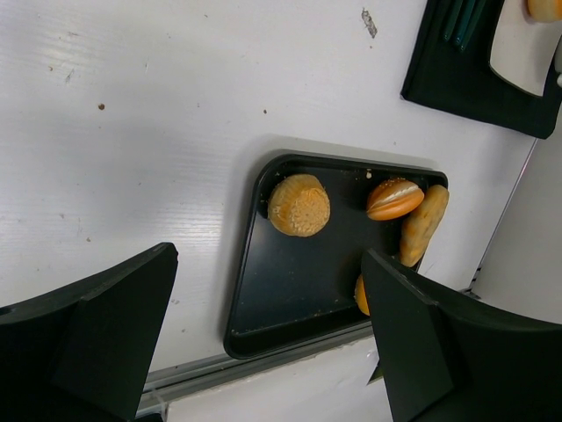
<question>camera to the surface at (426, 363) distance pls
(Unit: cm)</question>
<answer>8.9 centimetres</answer>
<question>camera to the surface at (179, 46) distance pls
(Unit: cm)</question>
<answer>25.2 centimetres</answer>
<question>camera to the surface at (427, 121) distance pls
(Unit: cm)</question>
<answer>46.1 centimetres</answer>
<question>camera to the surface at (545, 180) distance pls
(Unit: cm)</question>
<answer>73.3 centimetres</answer>
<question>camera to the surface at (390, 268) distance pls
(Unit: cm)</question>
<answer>11.8 centimetres</answer>
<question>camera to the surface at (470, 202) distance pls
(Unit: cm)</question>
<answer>63.0 centimetres</answer>
